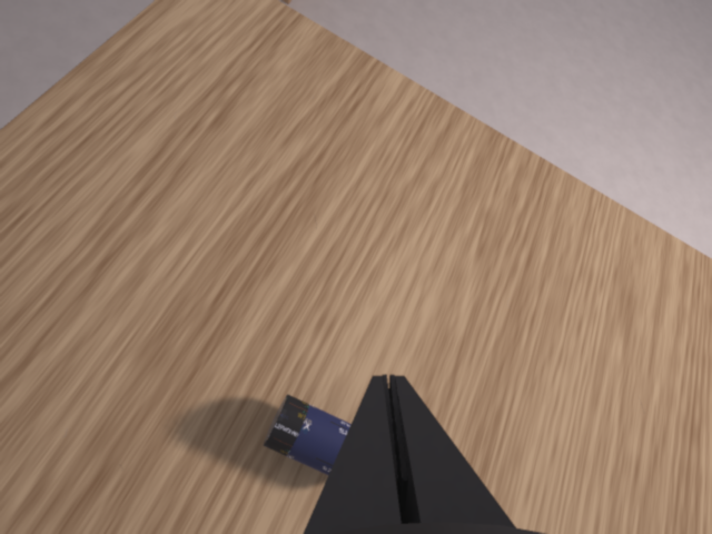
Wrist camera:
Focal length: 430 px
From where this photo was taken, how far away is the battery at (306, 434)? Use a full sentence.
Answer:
The camera is separated from the battery at (306, 434) by 25.2 cm.
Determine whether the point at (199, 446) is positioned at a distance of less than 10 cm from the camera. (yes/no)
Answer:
No.
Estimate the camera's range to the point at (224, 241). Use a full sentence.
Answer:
The camera is separated from the point at (224, 241) by 31.6 cm.
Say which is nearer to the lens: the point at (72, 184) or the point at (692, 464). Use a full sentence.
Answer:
Comparing the point at (72, 184) and the point at (692, 464), the smaller distance from the camera belongs to the point at (72, 184).
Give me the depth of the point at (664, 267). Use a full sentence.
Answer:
The point at (664, 267) has a depth from the camera of 43.0 cm.
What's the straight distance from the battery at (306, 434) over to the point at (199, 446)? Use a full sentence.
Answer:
Going straight from the battery at (306, 434) to the point at (199, 446) covers 6.9 cm.
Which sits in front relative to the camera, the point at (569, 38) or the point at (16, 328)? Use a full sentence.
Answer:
Depth-wise, of the point at (569, 38) and the point at (16, 328), the nearer is the point at (16, 328).
